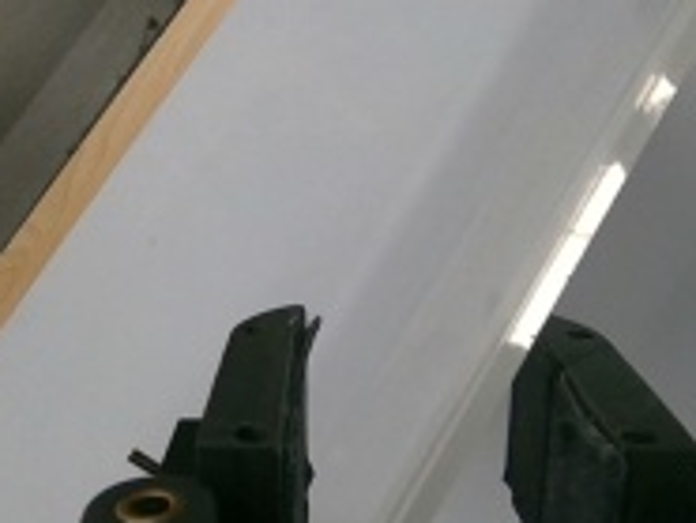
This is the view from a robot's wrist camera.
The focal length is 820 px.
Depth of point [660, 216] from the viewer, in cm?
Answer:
About 31.1 cm.
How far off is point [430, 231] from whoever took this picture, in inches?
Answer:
Point [430, 231] sits about 13.7 in away.
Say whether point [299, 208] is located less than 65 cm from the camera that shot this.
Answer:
Yep
